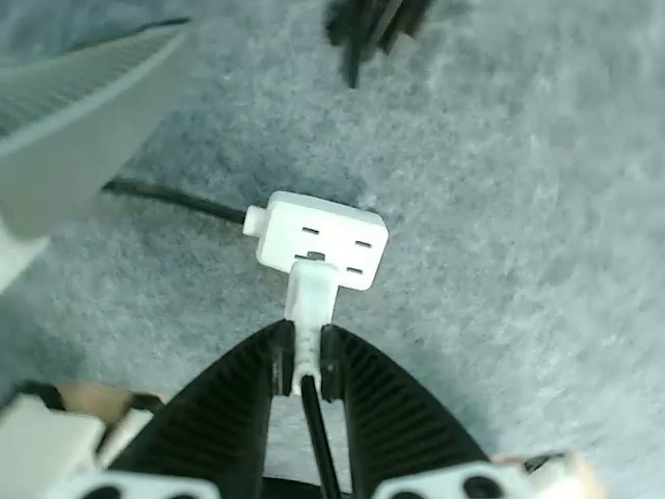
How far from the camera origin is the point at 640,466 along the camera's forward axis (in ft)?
0.891

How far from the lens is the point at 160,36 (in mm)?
117

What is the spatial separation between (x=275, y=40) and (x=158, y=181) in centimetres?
7.4

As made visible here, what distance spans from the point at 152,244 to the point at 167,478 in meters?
0.145

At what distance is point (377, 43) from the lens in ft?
0.558

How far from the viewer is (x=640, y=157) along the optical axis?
190 mm

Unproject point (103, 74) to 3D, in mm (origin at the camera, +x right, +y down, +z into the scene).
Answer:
(-54, -39, 105)

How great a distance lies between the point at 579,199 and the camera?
0.198 metres

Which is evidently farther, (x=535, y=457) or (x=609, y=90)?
(x=535, y=457)

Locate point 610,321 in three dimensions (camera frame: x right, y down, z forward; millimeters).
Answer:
(128, 34, 226)

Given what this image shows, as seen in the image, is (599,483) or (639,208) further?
(599,483)

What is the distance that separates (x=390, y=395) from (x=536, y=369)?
166mm

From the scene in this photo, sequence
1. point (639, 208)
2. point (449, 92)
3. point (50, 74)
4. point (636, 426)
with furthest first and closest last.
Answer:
1. point (636, 426)
2. point (639, 208)
3. point (449, 92)
4. point (50, 74)

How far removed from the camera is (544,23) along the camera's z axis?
16.8 cm

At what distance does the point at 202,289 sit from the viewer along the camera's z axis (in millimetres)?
215

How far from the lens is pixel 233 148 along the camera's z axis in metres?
0.187

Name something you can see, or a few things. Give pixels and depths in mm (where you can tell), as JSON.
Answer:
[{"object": "white outlet block", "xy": [324, 239], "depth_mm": 183}, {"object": "black cable", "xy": [171, 197]}, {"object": "small white two-prong plug", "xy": [310, 296]}]

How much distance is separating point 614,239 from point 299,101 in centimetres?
14.8
